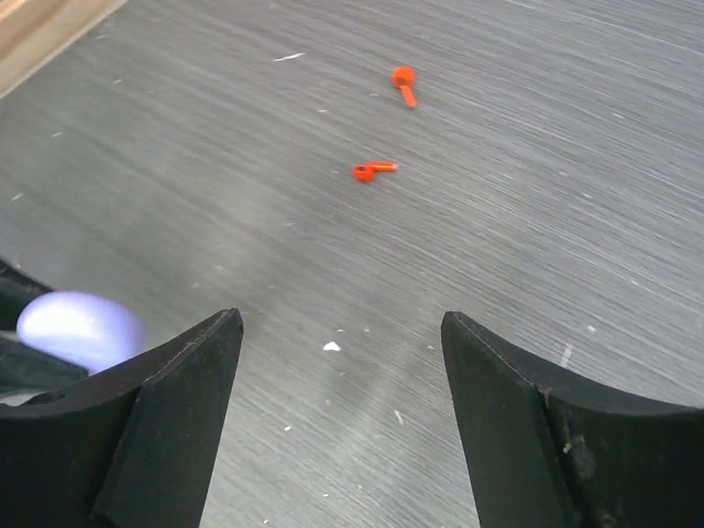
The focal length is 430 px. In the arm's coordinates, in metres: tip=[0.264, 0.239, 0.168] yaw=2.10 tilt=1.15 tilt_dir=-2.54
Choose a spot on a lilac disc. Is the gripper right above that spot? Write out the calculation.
Lilac disc: at (86, 330)
Spot straight below the gripper: (381, 353)
Gap right in the picture ≈ -0.108 m
Gap up in the picture ≈ -0.001 m
Picture right, in the arm's axes = (cos(yaw), sin(yaw)) = (cos(2.10), sin(2.10)) = (-0.505, 0.863)
Picture up, in the arm's axes = (-sin(yaw), cos(yaw)) = (-0.863, -0.505)
Move = gap right × picture right + gap up × picture up = -0.108 × (-0.505, 0.863) + (-0.001) × (-0.863, -0.505) = (0.055, -0.093) m
Goal = tip + move = (0.264, 0.239) + (0.055, -0.093) = (0.319, 0.146) m
Length of the move = √(0.055² + (-0.093)²) = 0.108 m
Lined up (within 0.02 m)? 0.108 ≥ 0.02, so no
